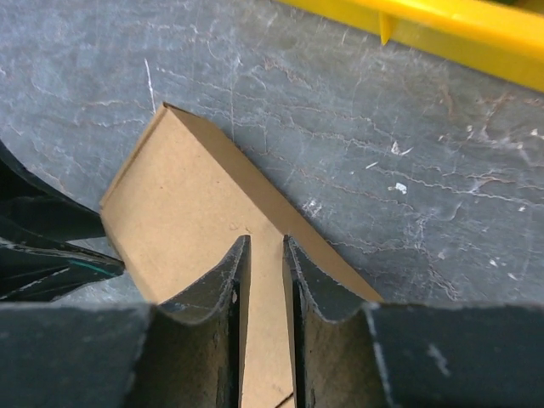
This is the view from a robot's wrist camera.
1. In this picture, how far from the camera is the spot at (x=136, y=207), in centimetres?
21.7 cm.
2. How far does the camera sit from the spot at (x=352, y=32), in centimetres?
23.0 cm.
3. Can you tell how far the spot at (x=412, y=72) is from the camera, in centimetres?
21.1 cm.
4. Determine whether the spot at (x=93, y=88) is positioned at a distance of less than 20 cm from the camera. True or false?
False.
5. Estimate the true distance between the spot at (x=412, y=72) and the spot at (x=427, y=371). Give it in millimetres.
220 mm.
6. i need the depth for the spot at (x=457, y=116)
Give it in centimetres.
19.7 cm.
